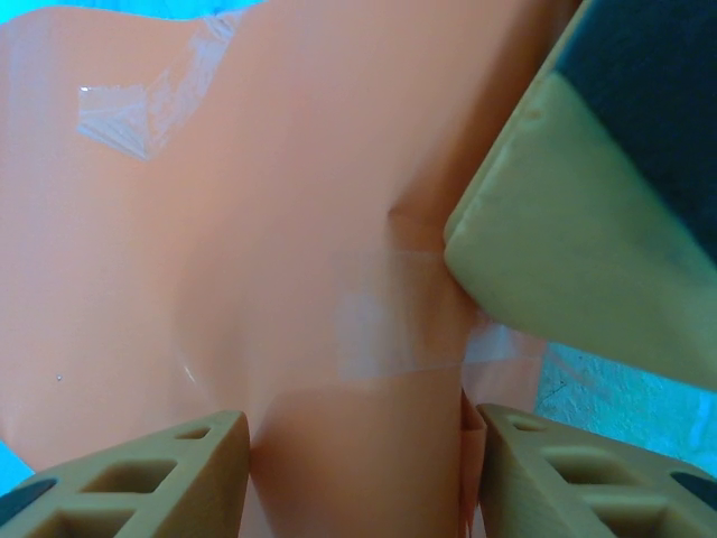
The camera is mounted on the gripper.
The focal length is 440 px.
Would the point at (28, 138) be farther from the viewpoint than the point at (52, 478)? Yep.
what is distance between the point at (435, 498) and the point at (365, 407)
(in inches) Approx. 0.7 inches.
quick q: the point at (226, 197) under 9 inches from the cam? Yep.
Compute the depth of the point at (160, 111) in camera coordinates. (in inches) Approx. 4.7 inches.
